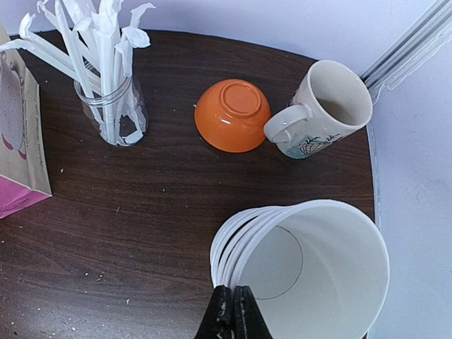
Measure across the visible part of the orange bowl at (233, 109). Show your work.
Real size ≈ 10.3 cm
Opposite edges: (223, 150), (240, 80)
Apparent size = √((240 − 223)² + (150 − 80)²) = 72 px
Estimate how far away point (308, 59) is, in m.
0.437
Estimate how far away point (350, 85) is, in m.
0.266
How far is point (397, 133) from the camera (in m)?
0.397
